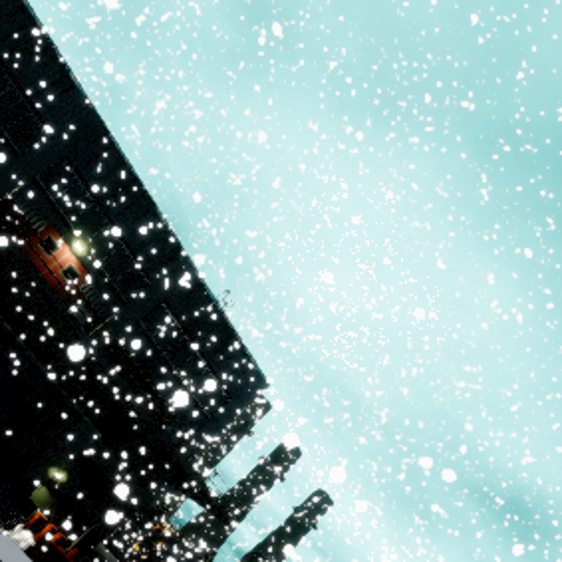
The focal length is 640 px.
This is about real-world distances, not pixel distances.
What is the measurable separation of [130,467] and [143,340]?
6804 millimetres

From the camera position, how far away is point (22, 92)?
29.4 m

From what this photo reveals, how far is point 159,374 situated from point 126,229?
24.6 ft

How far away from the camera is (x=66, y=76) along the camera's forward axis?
30413 millimetres

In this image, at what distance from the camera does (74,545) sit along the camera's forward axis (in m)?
30.2

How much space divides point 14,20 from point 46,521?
73.2ft

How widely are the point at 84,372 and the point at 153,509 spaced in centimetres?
843

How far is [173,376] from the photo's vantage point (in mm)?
33447

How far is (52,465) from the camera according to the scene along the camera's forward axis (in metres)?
21.9

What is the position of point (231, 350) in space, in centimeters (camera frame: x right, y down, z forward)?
(-279, 399, 3413)

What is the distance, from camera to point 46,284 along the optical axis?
26723 mm

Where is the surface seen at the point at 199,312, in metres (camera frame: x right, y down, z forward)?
(-4.49, 1.98, 34.27)

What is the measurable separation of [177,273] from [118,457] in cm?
1011

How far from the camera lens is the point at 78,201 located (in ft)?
97.9

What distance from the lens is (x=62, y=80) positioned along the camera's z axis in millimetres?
30315

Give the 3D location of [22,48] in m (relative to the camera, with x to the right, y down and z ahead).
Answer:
(-11.17, -9.47, 29.34)

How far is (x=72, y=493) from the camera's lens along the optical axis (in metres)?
30.4
